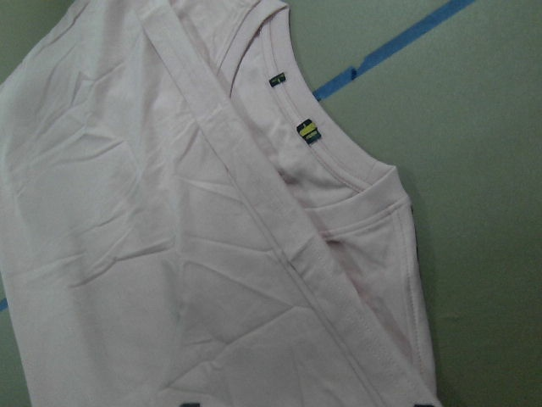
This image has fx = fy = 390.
Input: Give me the direct distance from pixel [85, 369] to pixel [404, 358]. (Unit: mm)
Output: 254 mm
Input: quick q: pixel [404, 358] under 300 mm from the cam?
Output: yes
Input: distance from camera to pixel [169, 287], in mm?
Output: 298 mm
Input: Where along the depth axis is pixel [503, 358], counting from the camera, in mm?
Output: 201 mm
Input: Depth estimate for pixel [310, 97], please. (Unit: mm)
Output: 273 mm
Input: How much distance separates the camera from pixel [85, 369], in mm?
Output: 321 mm
Input: Need depth of pixel [295, 87] from the camera. (Unit: mm)
Output: 280 mm
